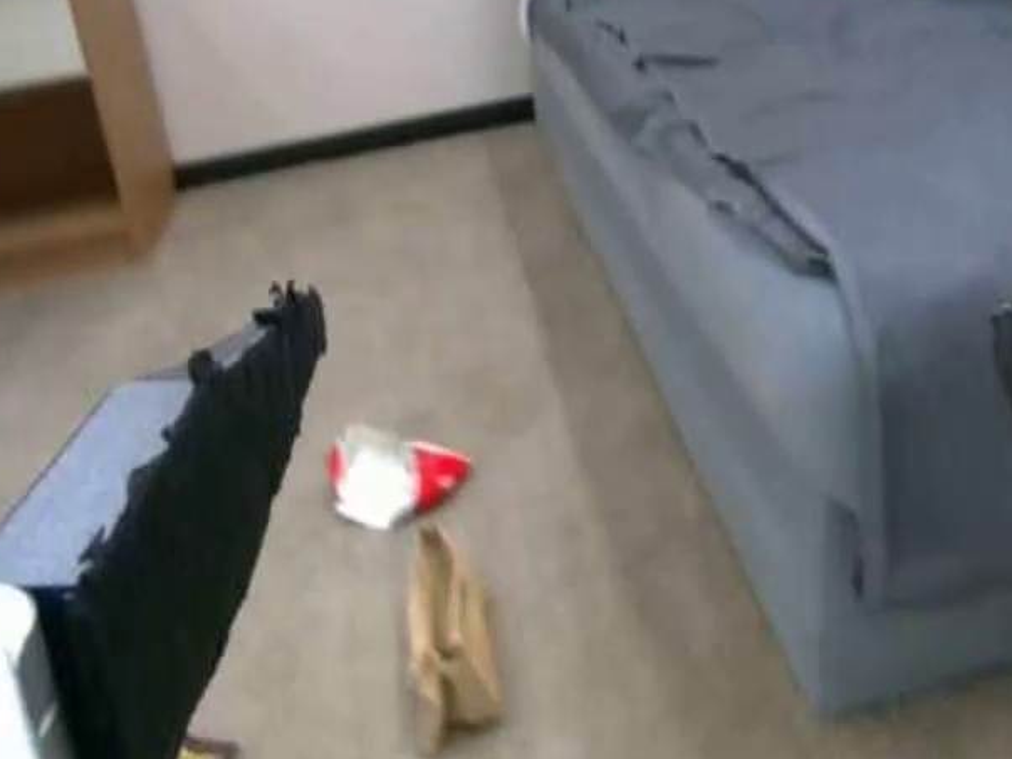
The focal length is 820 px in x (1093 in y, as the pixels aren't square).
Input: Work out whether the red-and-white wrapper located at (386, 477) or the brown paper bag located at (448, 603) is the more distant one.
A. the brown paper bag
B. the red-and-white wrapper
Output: B
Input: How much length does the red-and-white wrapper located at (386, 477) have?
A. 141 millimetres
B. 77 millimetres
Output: A
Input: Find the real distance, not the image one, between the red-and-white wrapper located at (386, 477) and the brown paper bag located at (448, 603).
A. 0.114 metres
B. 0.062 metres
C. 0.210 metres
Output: C
